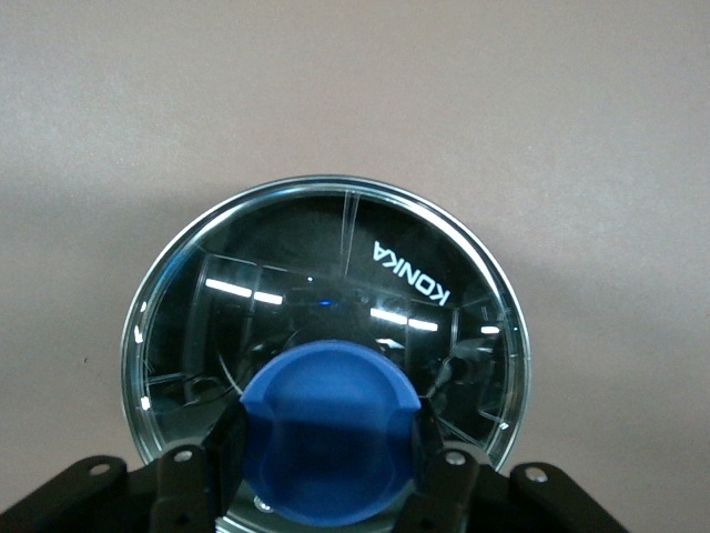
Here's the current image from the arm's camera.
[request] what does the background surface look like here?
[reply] It's a plain, smooth greyish-beige surface.
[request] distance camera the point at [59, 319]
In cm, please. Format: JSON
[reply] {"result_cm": 25.7}
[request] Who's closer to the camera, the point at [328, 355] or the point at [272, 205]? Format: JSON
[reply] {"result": "point at [328, 355]"}
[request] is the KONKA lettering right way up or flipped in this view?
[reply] roughly upside down
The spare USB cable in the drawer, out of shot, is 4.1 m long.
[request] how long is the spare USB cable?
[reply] 4.1 m
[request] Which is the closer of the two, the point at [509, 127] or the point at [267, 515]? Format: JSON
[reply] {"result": "point at [267, 515]"}
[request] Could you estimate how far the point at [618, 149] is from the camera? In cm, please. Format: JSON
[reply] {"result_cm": 25.6}
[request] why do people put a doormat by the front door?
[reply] to wipe dirt off shoes
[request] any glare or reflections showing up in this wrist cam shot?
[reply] yes, bright light reflections on the glass
